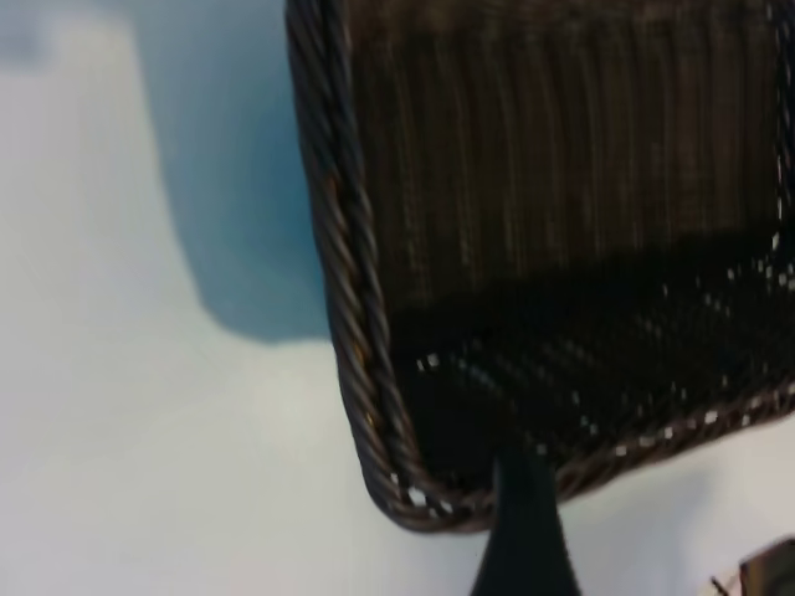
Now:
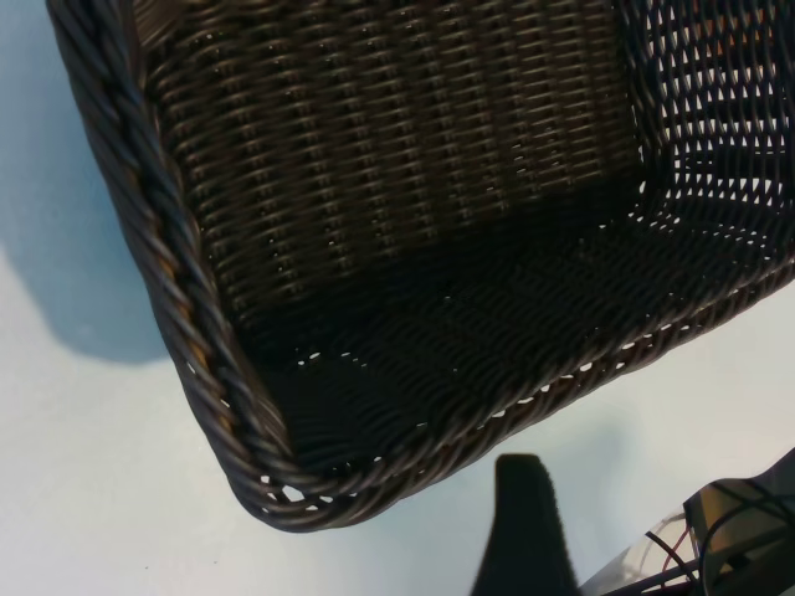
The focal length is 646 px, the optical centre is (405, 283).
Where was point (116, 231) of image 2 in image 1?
[278, 222]
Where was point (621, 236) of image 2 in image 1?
[750, 286]
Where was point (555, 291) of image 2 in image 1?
[681, 334]
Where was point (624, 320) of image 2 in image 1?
[753, 377]
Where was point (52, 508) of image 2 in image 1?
[186, 464]
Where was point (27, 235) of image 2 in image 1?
[205, 217]
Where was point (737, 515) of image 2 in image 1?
out of view
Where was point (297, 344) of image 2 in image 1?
[420, 348]
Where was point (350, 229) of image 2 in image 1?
[486, 246]
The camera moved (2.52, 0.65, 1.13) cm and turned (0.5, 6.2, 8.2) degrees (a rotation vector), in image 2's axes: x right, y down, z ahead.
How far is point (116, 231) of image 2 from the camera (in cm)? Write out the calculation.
Match in image 1: (278, 222)
Lens distortion: small
With the camera's turn undone = (278, 222) rotated by (-0.5, -6.2, -8.2) degrees = (197, 250)
Parallax in x = 197 - 116 = 81 px
Pixels from centre = 197 - 405 = -208 px
Depth = (focal length * move right - pixels from centre * move ahead) / parallax = (646 * 2.52 - (-208) * 1.13) / 81 = (1627.92 - (-235.04)) / 81 = 1862.96 / 81 = 23.0 cm
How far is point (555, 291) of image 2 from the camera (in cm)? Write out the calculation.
Match in image 1: (681, 334)
Lens distortion: small
With the camera's turn undone = (681, 334) rotated by (-0.5, -6.2, -8.2) degrees = (607, 304)
Parallax in x = 607 - 555 = 52 px
Pixels from centre = 607 - 405 = 202 px
Depth = (focal length * move right - pixels from centre * move ahead) / parallax = (646 * 2.52 - 202 * 1.13) / 52 = (1627.92 - 228.26) / 52 = 1399.66 / 52 = 26.9 cm
